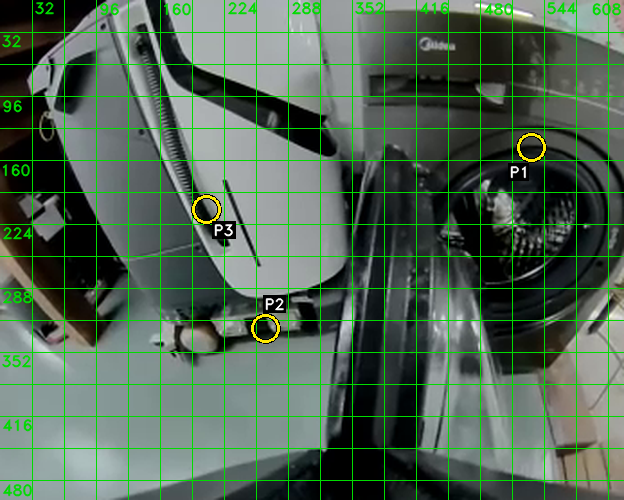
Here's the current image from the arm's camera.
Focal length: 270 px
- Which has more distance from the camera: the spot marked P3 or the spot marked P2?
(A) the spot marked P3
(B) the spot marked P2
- (B)
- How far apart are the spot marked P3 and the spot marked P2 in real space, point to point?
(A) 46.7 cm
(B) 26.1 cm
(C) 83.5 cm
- (A)
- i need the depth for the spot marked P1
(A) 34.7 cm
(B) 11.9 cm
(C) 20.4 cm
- (A)
